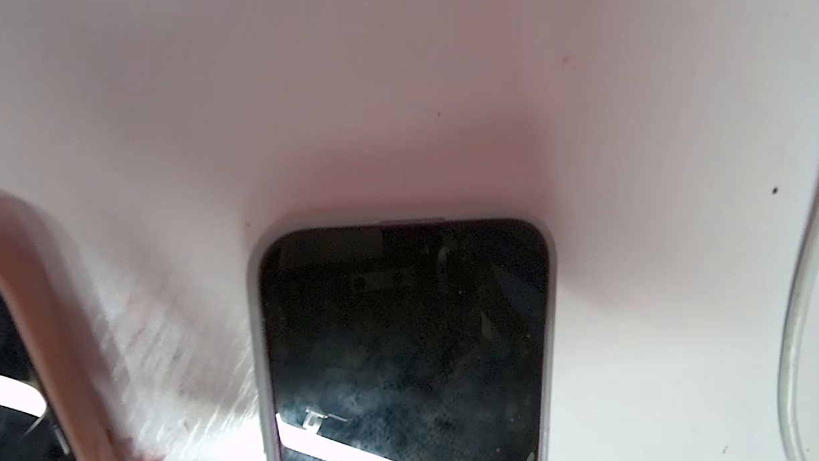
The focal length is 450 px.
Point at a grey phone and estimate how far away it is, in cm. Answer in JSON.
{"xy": [404, 388], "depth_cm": 11.4}
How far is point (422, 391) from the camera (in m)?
0.115
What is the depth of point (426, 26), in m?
0.104
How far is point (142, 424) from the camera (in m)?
0.110
